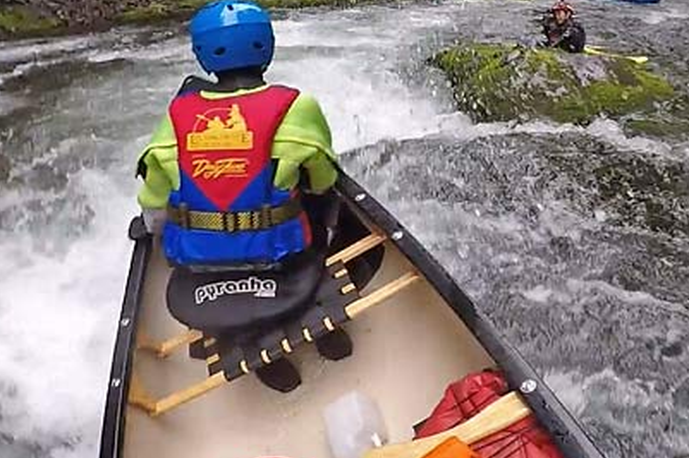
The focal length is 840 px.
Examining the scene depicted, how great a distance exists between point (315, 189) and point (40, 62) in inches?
297

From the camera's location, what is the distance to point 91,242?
542cm

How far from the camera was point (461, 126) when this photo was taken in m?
7.10

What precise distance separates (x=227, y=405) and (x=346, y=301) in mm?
613

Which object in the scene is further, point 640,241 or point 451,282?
point 640,241

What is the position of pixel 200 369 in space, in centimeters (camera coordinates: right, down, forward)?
(-57, 55, 333)

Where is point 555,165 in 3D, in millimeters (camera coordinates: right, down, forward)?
(1582, -476, 6220)

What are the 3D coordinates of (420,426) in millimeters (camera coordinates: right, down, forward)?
(238, 619, 2635)

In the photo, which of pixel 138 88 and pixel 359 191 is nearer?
pixel 359 191

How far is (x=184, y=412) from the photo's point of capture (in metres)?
3.07

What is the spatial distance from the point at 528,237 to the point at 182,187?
294 cm

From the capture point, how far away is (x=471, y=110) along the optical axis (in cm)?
732

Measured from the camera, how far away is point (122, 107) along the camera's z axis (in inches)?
311

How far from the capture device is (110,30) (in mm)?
11192

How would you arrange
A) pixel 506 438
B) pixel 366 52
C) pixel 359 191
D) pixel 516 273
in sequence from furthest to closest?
pixel 366 52 > pixel 516 273 > pixel 359 191 > pixel 506 438

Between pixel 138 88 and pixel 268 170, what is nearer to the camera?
pixel 268 170

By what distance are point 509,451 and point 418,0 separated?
13341mm

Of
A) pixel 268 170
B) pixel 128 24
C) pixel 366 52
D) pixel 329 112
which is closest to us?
pixel 268 170

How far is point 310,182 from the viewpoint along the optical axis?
117 inches

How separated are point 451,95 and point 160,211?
5052mm

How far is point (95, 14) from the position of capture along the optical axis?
11657 mm

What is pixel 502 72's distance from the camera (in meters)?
7.35

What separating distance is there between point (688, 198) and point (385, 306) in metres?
3.30
